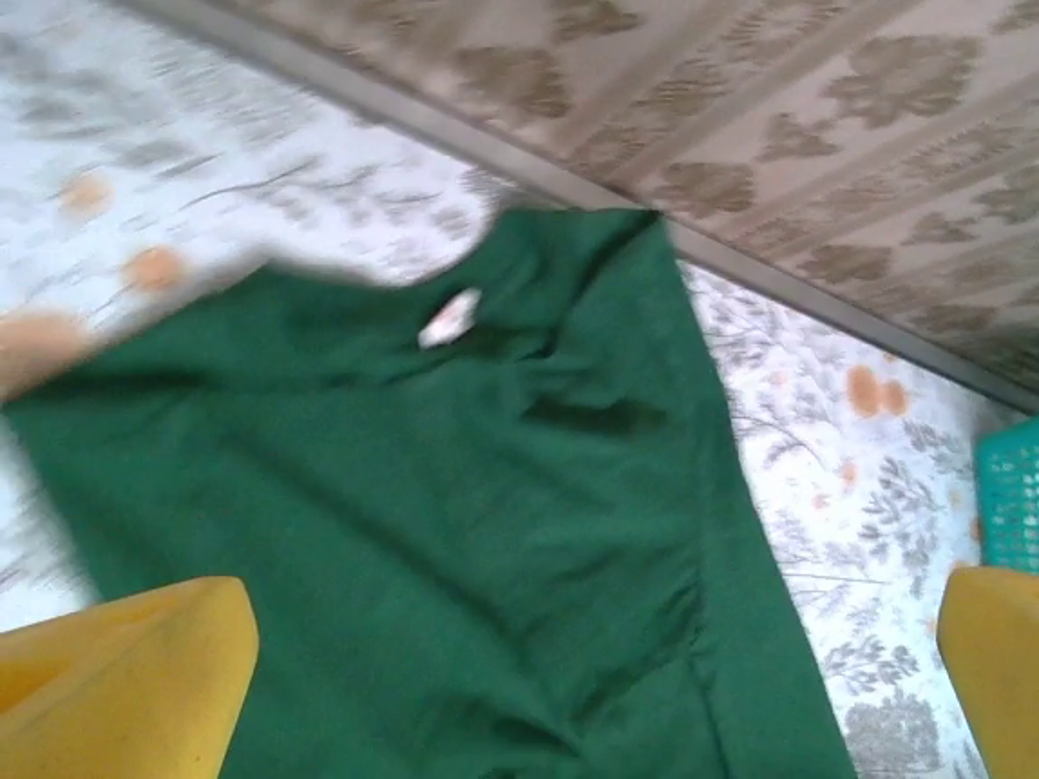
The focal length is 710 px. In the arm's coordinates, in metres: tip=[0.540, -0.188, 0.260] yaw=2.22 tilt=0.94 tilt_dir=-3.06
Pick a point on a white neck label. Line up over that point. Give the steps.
White neck label: pixel (448, 317)
Where the gripper would land: (249, 579)
Offset right in the picture ≈ 0.077 m
Offset up in the picture ≈ 0.122 m
Picture right, in the arm's axes = (cos(yaw), sin(yaw)) = (cos(2.22), sin(2.22)) = (-0.605, 0.797)
Picture up, in the arm's axes = (-sin(yaw), cos(yaw)) = (-0.797, -0.605)
Move = offset right × picture right + offset up × picture up = 0.077 × (-0.605, 0.797) + 0.122 × (-0.797, -0.605) = (-0.144, -0.012) m
Goal = tip + move = (0.540, -0.188) + (-0.144, -0.012) = (0.396, -0.200) m
Distance to move = √((-0.144)² + (-0.012)²) = 0.144 m
Already lined up (within 0.02 m)? 0.144 ≥ 0.02, so no
